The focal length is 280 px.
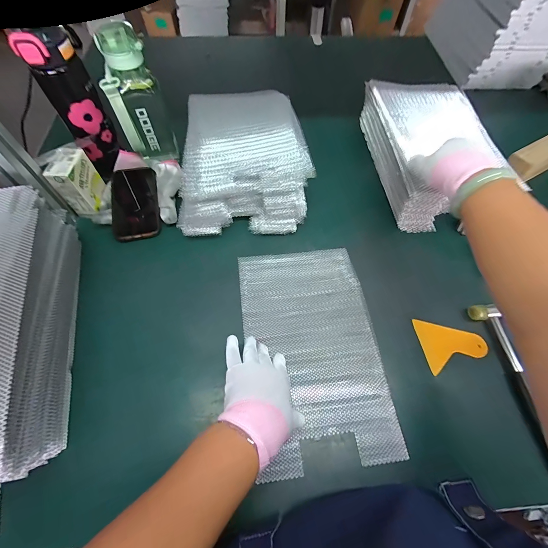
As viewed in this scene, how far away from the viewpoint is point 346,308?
455mm

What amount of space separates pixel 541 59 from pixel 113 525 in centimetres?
121.0

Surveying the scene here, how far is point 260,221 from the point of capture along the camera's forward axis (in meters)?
0.51

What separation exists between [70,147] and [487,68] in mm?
978

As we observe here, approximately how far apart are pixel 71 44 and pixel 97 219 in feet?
0.86

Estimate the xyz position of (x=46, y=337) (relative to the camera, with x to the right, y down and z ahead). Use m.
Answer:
(-0.302, 0.084, 0.372)

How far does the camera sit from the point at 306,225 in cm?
60.1

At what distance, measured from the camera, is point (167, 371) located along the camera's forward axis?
1.472 feet

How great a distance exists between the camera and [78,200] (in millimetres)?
495

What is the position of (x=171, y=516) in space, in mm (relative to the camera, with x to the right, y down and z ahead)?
(-91, 215, 249)

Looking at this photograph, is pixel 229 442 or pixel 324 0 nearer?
pixel 229 442

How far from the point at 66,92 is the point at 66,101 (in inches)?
0.53

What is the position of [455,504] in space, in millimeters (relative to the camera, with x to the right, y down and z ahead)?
(146, 186, 226)

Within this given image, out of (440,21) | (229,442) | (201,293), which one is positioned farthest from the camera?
(440,21)

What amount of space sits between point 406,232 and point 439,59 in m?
0.72

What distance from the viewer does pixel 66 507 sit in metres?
0.36

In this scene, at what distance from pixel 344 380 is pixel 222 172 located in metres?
0.39

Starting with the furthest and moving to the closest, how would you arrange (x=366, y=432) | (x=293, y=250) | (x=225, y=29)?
(x=225, y=29)
(x=293, y=250)
(x=366, y=432)

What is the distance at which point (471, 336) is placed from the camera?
1.434ft

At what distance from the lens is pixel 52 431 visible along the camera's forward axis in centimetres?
35.1

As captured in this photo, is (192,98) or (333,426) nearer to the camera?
(333,426)

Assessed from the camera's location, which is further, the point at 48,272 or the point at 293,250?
the point at 293,250

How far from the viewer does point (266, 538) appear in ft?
0.74
